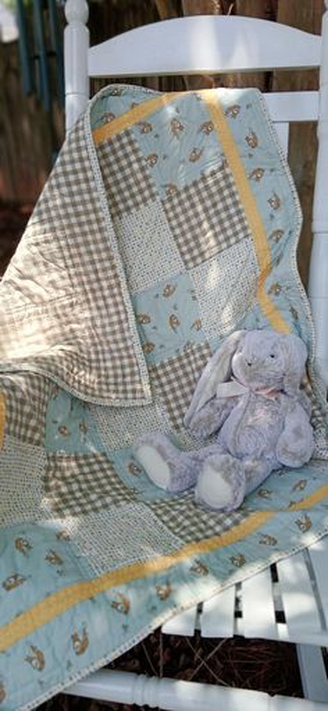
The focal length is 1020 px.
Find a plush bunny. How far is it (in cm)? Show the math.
Pixel: (238, 422)
Edges: (184, 490), (300, 341)
Size in the image = sqrt((300 - 184)^2 + (490 - 341)^2) = 189 px
Actual size: about 24.0 cm
Depth = focal length * actual size / size in the image = 1020 * 24.0 / 189 = 129.5 cm
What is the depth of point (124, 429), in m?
1.382
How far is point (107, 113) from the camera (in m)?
1.445
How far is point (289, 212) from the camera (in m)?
1.394
